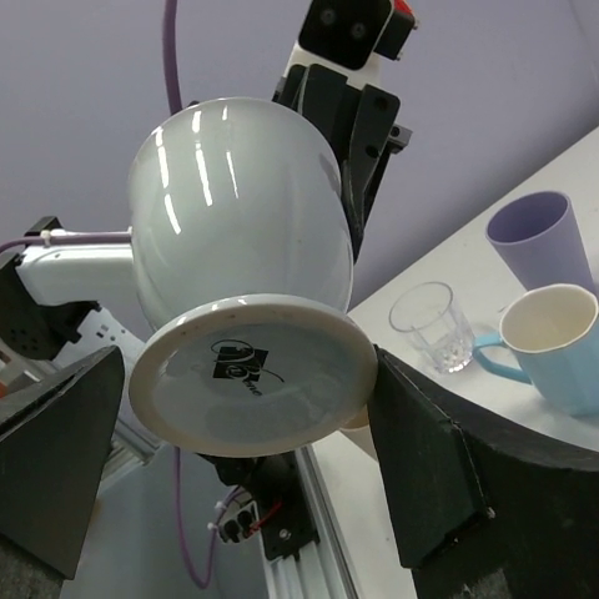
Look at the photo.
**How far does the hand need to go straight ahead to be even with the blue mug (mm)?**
194

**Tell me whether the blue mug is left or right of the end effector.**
right

